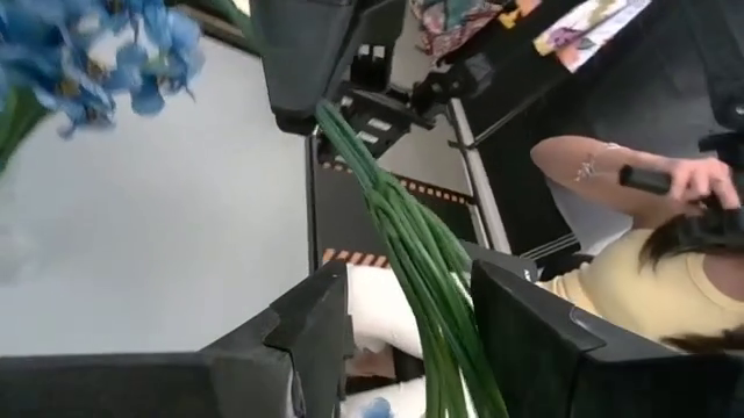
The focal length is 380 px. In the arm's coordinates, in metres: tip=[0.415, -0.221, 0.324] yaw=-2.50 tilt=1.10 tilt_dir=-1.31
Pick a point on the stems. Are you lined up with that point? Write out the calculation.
Stems: pixel (406, 243)
Where the gripper would land if lowered straight down: (410, 278)
Gap right in the image ≈ -0.009 m
Gap up in the image ≈ 0.004 m
Image right, in the arm's axes = (cos(yaw), sin(yaw)) = (cos(-2.50), sin(-2.50)) = (-0.801, -0.598)
Image up, in the arm's axes = (-sin(yaw), cos(yaw)) = (0.598, -0.801)
Move = gap right * image right + gap up * image up = -0.009 * (-0.801, -0.598) + 0.004 * (0.598, -0.801) = (0.010, 0.002) m
Goal = tip + move = (0.415, -0.221) + (0.010, 0.002) = (0.425, -0.219) m
Distance to move = sqrt(0.010^2 + 0.002^2) = 0.010 m
Lined up (within 0.02 m)? 0.010 < 0.02, so yes
